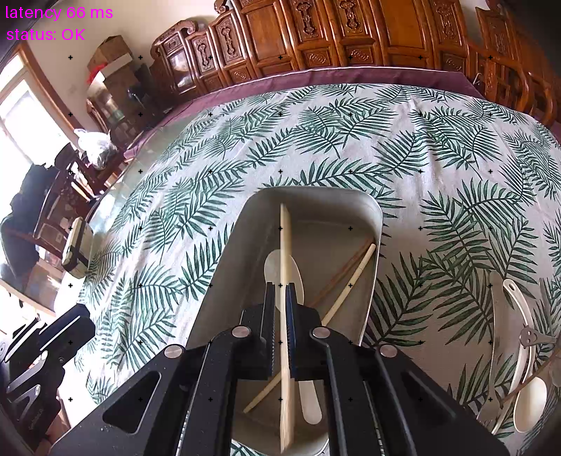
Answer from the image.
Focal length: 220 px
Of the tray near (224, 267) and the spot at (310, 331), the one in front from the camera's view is the spot at (310, 331).
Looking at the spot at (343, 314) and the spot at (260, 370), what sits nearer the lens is the spot at (260, 370).
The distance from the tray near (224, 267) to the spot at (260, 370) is 11.9 cm.
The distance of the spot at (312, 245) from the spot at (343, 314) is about 7.4 cm.
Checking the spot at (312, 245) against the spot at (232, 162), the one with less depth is the spot at (312, 245).
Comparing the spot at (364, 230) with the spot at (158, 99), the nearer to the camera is the spot at (364, 230).
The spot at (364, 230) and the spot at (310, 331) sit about 14.0 cm from each other.
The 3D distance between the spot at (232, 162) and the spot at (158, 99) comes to 160.3 cm.
